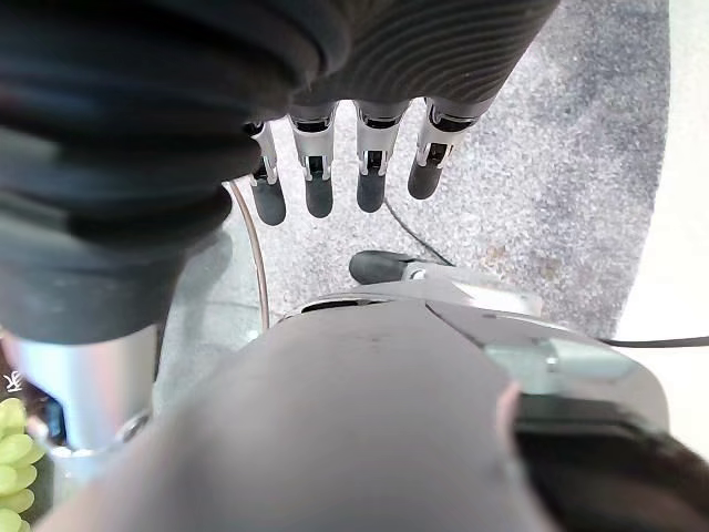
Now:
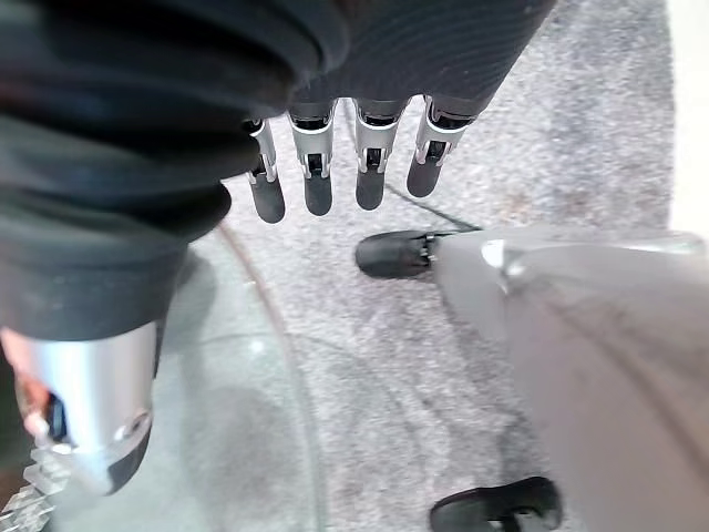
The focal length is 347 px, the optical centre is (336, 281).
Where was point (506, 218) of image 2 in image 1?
[485, 265]
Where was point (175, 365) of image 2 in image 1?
[180, 315]
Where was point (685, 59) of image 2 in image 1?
[673, 169]
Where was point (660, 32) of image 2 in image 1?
[657, 141]
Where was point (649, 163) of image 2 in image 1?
[618, 249]
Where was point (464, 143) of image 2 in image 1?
[465, 194]
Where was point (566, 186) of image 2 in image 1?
[542, 251]
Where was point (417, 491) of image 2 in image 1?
hidden
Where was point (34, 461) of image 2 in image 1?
hidden
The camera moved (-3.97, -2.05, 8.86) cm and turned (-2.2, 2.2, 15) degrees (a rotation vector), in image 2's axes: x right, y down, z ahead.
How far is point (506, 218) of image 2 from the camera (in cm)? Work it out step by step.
In image 1: (485, 265)
Lens distortion: small
Corrected for the turn = (485, 265) rotated by (2.2, -2.2, -15) degrees = (459, 216)
Shift in x = 459 - 506 = -47 px
Pixels from centre = 459 - 336 = 123 px
Depth = (focal length * move right - pixels from centre * move ahead) / shift = (347 * (-3.97) - 123 * 8.86) / (-47) = (-1377.59 - 1089.78) / (-47) = -2467.37 / (-47) = 52.5 cm
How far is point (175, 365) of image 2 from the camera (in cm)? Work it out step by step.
In image 1: (180, 315)
Lens distortion: small
Corrected for the turn = (180, 315) rotated by (2.2, -2.2, -15) degrees = (177, 344)
Shift in y = 344 - 365 = -21 px
Pixels from centre = 344 - 281 = 63 px
Depth = (focal length * move down - pixels from centre * move ahead) / shift = (347 * (-2.05) - 63 * 8.86) / (-21) = (-711.35 - 558.18) / (-21) = -1269.53 / (-21) = 60.5 cm
